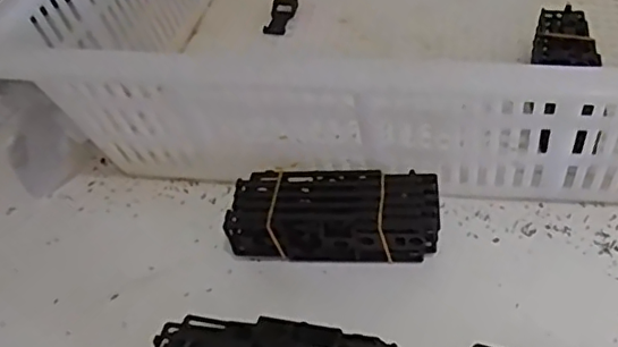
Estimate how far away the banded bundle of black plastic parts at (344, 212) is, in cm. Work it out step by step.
Edge pixels: (224, 216), (440, 216)
Real size: about 13.8 cm
Size in pixels = 440 - 224 = 216 px
Focal length: about 630 px
Distance = focal length * real size / size in pixels = 630 * 13.8 / 216 = 40.2 cm
